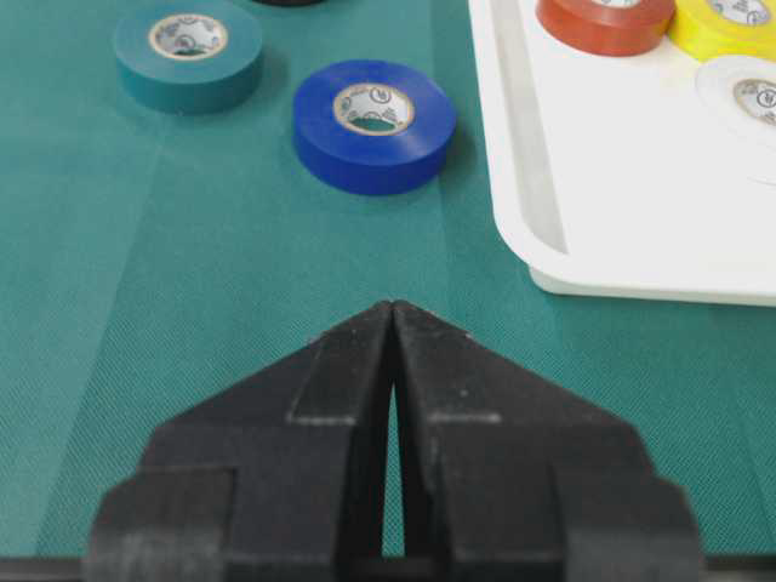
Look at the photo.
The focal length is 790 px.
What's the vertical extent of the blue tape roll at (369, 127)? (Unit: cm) around 1.8 centimeters
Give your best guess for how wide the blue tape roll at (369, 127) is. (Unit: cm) around 7.1 centimeters
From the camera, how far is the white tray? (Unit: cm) around 36.5 centimeters
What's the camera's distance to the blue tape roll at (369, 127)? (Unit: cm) around 36.9 centimeters
